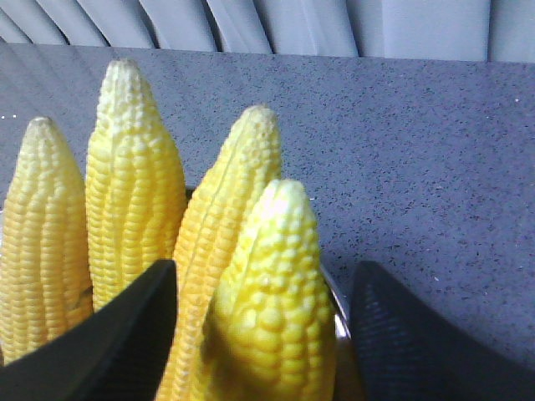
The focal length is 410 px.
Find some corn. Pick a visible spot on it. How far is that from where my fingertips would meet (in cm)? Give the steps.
Where the fingertips would meet: at (267, 292), depth ≈ 12.0 cm
Corn: at (136, 187), depth ≈ 17.4 cm
Ahead = object depth - fingertip depth = 17.4 - 12.0 = 5.4 cm
Right of the fingertips ≈ -5.5 cm
Down from the fingertips ≈ -3.1 cm
Total distance = sqrt(ahead^2 + right^2 + down^2) = sqrt(5.4^2 + (-5.5)^2 + (-3.1)^2) = 8.3 cm
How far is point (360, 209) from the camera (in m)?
0.35
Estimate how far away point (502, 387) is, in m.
0.06
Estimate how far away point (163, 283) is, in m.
0.11
